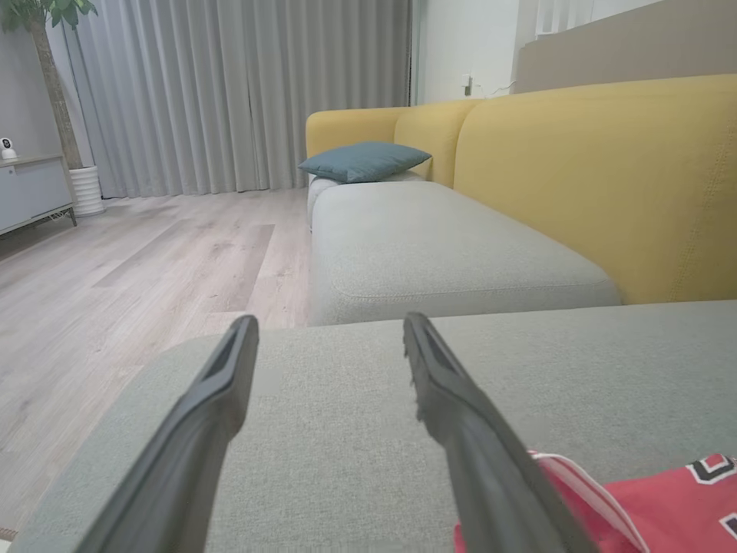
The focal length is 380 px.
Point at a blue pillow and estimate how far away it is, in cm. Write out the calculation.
Pixel: (364, 162)
Edge pixels: (307, 171), (425, 152)
Size in pixels = √((425 − 307)² + (171 − 152)²) = 120 px
Real size ≈ 57.6 cm
Depth = focal length × real size ÷ size in pixels = 380 × 57.6 ÷ 120 = 182.4 cm
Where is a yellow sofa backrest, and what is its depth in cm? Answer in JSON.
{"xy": [657, 171], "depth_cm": 63.0}
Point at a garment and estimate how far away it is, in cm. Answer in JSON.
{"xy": [702, 508], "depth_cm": 19.5}
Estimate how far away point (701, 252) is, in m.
0.59
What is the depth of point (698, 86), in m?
0.59
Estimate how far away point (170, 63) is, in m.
3.23
